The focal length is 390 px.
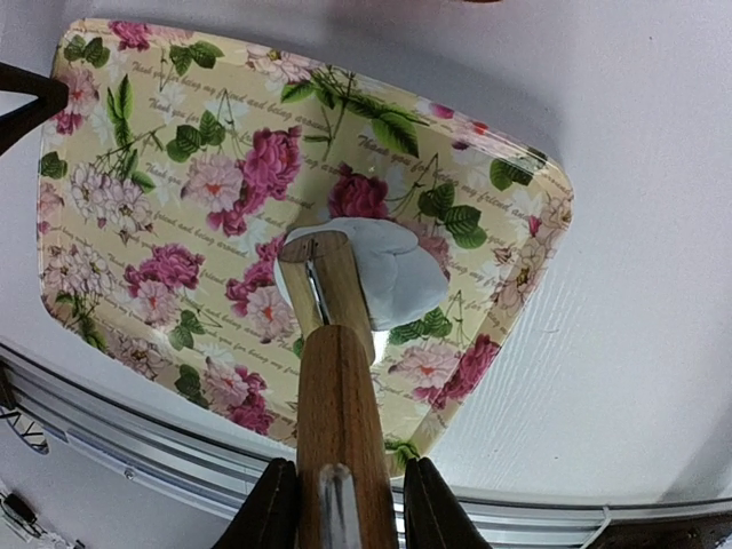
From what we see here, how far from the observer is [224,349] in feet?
0.740

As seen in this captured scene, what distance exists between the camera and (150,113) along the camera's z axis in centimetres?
17.8

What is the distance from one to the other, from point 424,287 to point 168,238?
143 millimetres

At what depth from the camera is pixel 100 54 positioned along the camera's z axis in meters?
0.168

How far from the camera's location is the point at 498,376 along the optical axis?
0.682ft

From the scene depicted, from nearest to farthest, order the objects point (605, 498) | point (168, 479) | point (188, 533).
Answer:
point (605, 498)
point (168, 479)
point (188, 533)

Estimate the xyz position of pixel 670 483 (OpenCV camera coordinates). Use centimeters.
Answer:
(26.2, 17.4, 22.5)

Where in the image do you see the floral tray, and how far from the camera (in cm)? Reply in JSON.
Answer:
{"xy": [172, 195], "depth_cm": 19.3}

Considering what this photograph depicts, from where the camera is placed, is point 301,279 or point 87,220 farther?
point 87,220

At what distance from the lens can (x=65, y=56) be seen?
0.169 meters

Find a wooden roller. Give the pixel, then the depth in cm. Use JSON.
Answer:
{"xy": [332, 378], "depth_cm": 10.7}

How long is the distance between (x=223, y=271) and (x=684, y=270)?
256mm

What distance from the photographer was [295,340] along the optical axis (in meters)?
0.214

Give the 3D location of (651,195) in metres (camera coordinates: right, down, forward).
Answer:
(0.146, -0.040, 0.156)

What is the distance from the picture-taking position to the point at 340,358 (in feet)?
0.375

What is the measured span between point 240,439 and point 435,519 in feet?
0.775

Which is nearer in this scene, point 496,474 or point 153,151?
point 153,151

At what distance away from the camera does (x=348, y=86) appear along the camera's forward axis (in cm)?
16.0

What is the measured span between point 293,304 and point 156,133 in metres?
0.124
